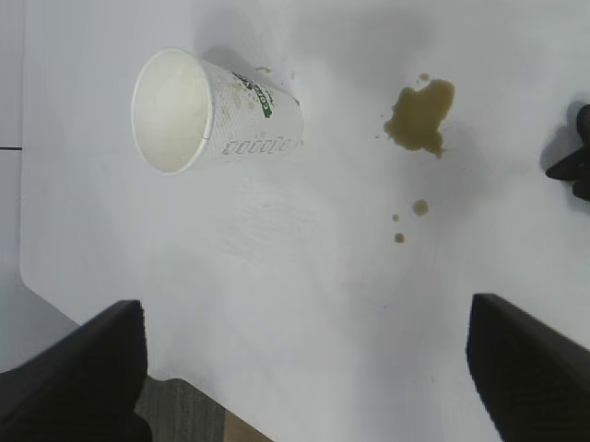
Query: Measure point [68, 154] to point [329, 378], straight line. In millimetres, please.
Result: 445 millimetres
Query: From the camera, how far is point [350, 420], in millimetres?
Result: 367 millimetres
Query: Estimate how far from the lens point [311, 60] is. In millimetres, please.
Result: 376 millimetres
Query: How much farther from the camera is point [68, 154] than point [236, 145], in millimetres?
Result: 294 millimetres
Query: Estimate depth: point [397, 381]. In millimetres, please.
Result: 344 millimetres
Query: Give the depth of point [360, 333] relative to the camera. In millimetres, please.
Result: 361 millimetres
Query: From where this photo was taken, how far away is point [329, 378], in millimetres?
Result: 378 millimetres
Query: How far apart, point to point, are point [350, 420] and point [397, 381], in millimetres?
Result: 55 millimetres
